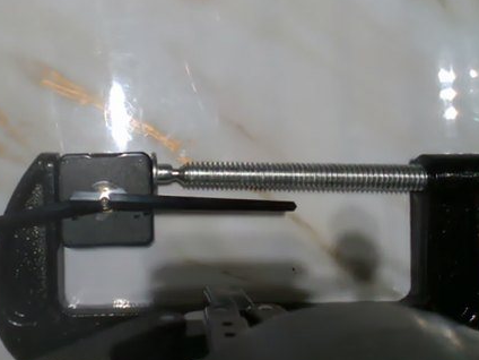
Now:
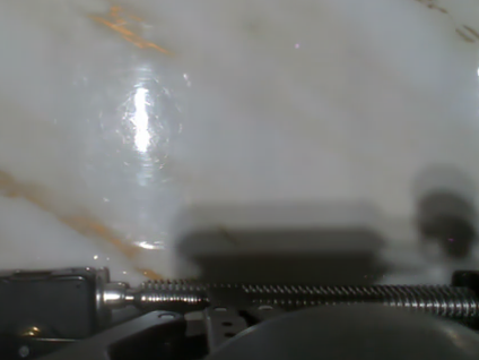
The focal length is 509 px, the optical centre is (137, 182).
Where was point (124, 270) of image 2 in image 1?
[168, 158]
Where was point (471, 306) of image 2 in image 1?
[421, 176]
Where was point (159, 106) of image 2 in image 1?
[195, 36]
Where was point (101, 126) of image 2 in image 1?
[151, 50]
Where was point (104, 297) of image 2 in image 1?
[158, 171]
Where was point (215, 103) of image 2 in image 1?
[236, 34]
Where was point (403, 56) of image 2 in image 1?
[373, 1]
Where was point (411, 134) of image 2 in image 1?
[378, 57]
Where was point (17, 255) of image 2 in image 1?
[87, 147]
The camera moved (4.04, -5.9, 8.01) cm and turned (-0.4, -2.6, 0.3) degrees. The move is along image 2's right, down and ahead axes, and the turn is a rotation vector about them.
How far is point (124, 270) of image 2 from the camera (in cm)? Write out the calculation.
Match in image 1: (168, 158)
Lens distortion: small
Without the rotation = (168, 158) rotated by (0.4, 2.6, -0.3) degrees = (191, 154)
Shift in y = 154 - 270 = -116 px
Pixels from centre = 154 - 182 = -28 px
Depth = (focal length · move down - pixels from centre · move ahead) / shift = (509 · (-5.9) - (-28) · 8.01) / (-116) = (-3003.1 - (-224.28)) / (-116) = -2778.82 / (-116) = 24.0 cm
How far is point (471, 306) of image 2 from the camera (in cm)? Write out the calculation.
Match in image 1: (421, 176)
Lens distortion: small
Without the rotation = (421, 176) rotated by (0.4, 2.6, -0.3) degrees = (452, 171)
Shift in y = 171 - 306 = -135 px
Pixels from centre = 171 - 182 = -11 px
Depth = (focal length · move down - pixels from centre · move ahead) / shift = (509 · (-5.9) - (-11) · 8.01) / (-135) = (-3003.1 - (-88.11)) / (-135) = -2914.99 / (-135) = 21.6 cm
